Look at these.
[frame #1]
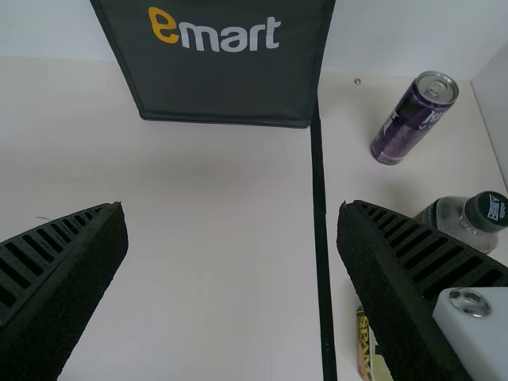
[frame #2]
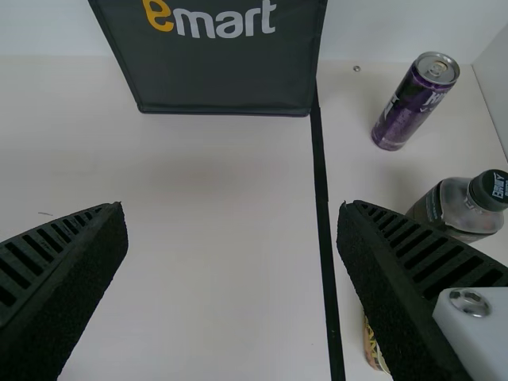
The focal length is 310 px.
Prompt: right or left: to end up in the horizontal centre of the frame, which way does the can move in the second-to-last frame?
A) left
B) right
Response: A

